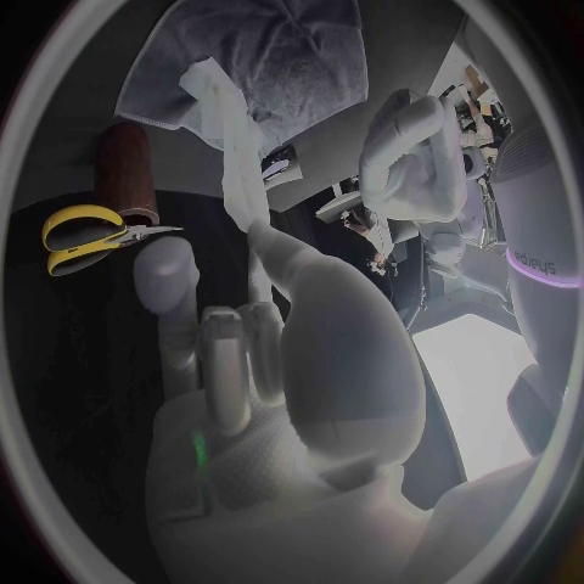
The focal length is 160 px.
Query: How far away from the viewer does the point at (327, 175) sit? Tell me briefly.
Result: 55.6 cm.
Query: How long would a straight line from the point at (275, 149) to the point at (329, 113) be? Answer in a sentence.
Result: I'd say 13.1 cm.
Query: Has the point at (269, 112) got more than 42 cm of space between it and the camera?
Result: no
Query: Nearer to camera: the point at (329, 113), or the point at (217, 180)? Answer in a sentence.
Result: It's the point at (329, 113).
